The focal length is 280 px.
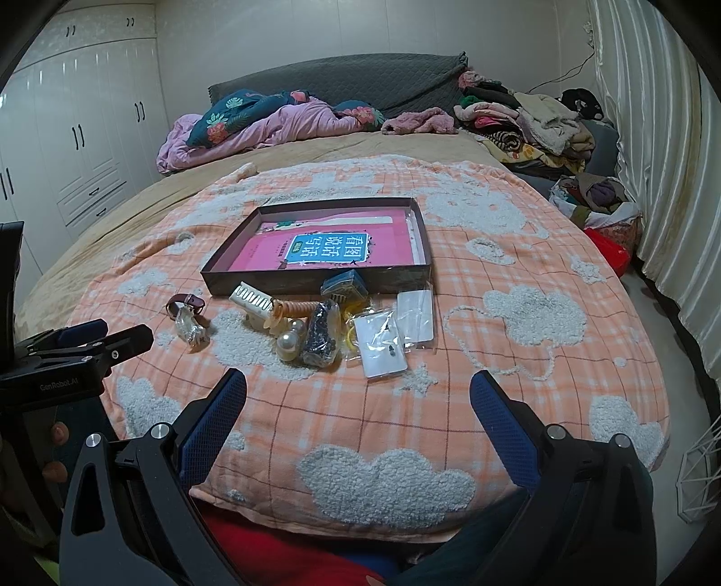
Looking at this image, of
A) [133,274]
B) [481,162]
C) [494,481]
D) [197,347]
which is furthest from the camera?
[481,162]

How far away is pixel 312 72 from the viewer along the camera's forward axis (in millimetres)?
1614

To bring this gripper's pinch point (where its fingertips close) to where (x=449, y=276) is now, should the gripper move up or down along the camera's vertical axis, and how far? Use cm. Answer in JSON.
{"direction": "up", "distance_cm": 6.2}

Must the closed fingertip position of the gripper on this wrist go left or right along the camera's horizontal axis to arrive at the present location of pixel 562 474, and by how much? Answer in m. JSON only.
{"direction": "right", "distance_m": 0.053}

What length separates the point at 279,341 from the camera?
0.270 metres

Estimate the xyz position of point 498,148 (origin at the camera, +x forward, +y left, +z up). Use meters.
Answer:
(1.299, -0.818, 0.864)

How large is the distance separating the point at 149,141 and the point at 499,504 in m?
3.251

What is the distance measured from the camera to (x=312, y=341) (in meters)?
0.270

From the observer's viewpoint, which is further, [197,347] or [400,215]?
[400,215]

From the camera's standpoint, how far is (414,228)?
44.3 cm

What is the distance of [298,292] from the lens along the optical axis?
341 millimetres

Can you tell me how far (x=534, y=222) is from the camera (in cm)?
44.9

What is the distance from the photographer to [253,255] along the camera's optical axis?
426 mm

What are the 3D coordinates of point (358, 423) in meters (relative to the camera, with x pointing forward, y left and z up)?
(0.221, 0.000, -0.109)

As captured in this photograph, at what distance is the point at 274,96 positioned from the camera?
4.622ft

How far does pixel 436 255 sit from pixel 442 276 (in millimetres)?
49

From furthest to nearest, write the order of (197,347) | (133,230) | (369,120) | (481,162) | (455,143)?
(369,120)
(455,143)
(481,162)
(133,230)
(197,347)

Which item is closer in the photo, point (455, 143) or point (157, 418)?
point (157, 418)

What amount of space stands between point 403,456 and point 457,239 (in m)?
0.335

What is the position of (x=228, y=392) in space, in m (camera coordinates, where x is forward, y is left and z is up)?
(0.093, 0.050, -0.037)

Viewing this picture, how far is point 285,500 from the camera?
0.193m

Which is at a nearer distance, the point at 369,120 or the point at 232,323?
the point at 232,323

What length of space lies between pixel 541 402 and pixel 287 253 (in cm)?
39.3

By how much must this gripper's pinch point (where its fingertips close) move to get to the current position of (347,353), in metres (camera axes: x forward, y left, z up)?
(0.152, 0.012, -0.022)

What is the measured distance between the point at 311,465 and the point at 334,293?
0.592ft

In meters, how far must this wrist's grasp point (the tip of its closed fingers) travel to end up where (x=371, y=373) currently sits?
0.122

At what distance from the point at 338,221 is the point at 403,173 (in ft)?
1.178
